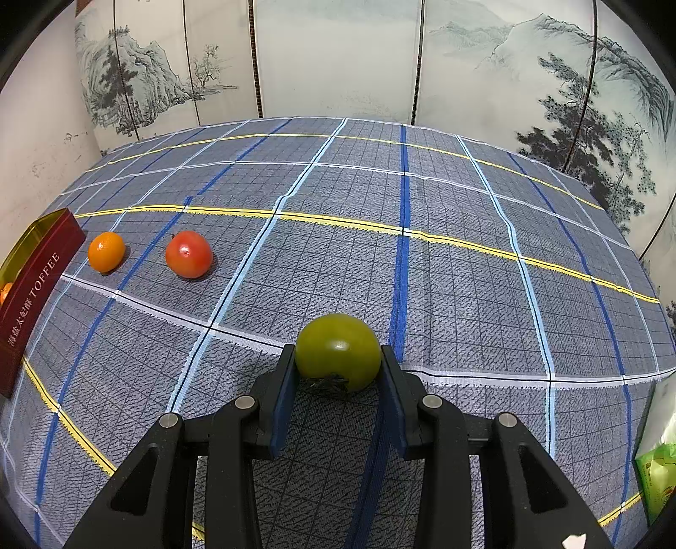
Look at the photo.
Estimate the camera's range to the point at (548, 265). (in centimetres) approx. 17.2 cm
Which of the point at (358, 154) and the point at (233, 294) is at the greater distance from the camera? the point at (358, 154)
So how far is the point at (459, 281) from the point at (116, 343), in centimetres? approx. 23.7 cm
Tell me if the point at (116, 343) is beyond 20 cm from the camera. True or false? false
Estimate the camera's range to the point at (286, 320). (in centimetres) approx. 14.2 cm
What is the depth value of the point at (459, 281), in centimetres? approx. 16.0 cm
